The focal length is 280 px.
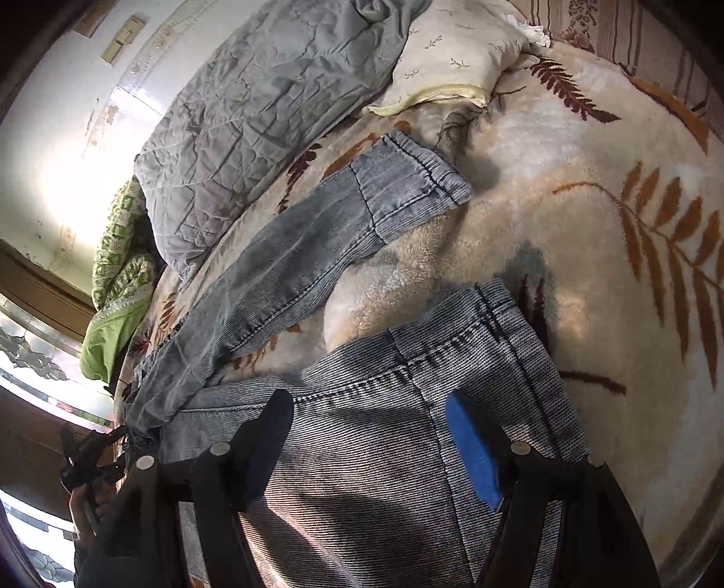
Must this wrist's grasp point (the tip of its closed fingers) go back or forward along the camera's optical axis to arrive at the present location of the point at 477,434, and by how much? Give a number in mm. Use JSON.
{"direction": "back", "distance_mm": 49}

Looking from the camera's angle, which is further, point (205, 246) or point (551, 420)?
point (205, 246)

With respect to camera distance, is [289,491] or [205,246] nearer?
[289,491]

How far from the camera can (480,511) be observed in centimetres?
8.8

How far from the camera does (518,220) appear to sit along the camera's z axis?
13.5 cm

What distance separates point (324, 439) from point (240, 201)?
1.306 ft

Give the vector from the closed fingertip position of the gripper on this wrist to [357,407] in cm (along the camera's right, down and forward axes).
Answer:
(-0.6, 0.7, 0.5)

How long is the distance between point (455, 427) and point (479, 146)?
7.89 inches

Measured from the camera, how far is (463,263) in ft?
0.485

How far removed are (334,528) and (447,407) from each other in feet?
0.277

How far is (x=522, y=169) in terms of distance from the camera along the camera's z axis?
140mm

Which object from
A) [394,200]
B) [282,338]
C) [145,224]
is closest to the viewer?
[394,200]

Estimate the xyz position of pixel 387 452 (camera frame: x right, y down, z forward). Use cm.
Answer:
(0.9, 6.1, 11.7)

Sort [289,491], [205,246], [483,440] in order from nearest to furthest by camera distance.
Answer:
[483,440] < [289,491] < [205,246]

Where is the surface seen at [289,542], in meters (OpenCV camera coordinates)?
(-0.047, 0.136, 0.125)

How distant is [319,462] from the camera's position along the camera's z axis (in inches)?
5.21

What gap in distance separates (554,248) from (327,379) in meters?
0.139

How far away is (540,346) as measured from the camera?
0.103 m

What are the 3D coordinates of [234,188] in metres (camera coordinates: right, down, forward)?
(-0.205, -0.202, 0.360)

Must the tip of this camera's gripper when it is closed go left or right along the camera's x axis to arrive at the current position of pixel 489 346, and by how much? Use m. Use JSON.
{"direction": "right", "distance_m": 0.053}

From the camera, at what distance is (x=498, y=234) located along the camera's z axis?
0.142 m

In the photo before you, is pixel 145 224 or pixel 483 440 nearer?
pixel 483 440

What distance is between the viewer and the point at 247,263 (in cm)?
22.3

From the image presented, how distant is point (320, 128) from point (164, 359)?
381 millimetres

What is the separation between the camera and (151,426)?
0.872ft

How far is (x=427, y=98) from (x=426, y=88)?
13 mm

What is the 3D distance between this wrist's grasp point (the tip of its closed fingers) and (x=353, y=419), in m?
0.015
